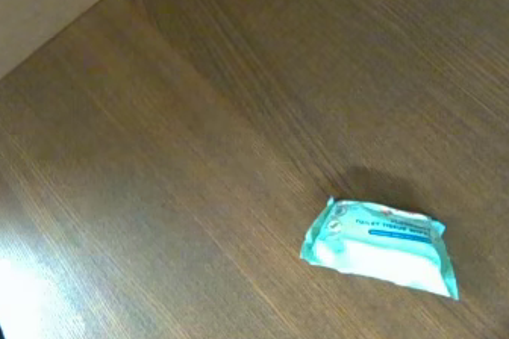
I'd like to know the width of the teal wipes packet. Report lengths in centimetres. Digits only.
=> 5.9
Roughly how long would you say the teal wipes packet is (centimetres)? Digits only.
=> 11.2
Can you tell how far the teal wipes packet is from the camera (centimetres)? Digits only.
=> 38.8
